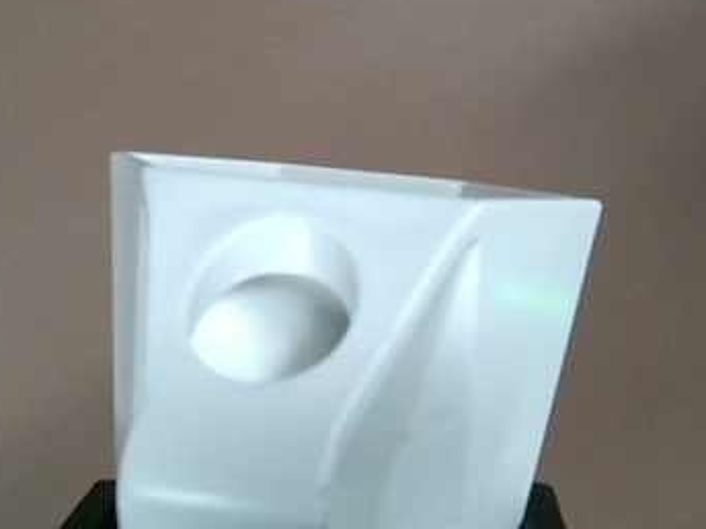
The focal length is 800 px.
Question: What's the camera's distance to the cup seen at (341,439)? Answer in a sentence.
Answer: From the viewpoint of this photo, the cup seen at (341,439) is 4.1 in away.

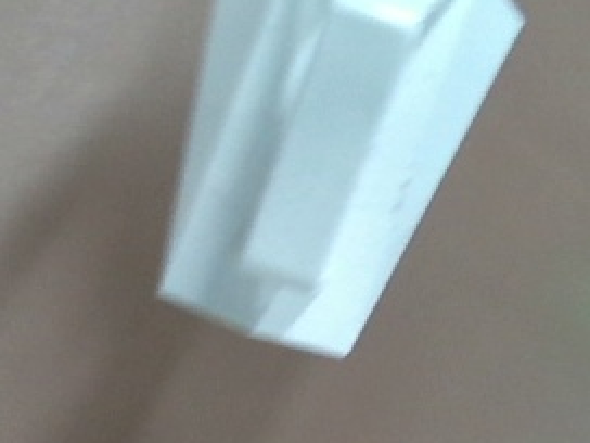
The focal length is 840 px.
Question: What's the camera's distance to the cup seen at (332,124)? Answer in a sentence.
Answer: From the viewpoint of this photo, the cup seen at (332,124) is 10.0 in away.

